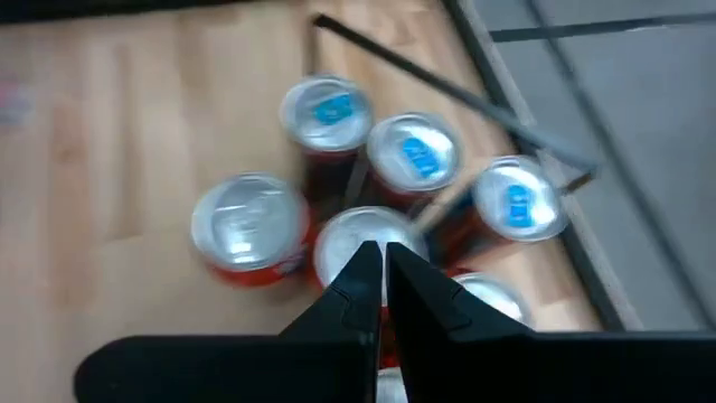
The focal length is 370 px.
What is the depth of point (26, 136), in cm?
36.0
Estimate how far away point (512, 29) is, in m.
1.77
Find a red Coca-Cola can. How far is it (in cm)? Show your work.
Location: (414, 144)
Opposite edges: (367, 157), (459, 169)
Size in pixels = √((459 - 367)² + (169 - 157)²) = 93 px
Actual size ≈ 5.2 cm
Depth = focal length · actual size / size in pixels = 370 · 5.2 / 93 = 20.7 cm
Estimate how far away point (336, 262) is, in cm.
18.7
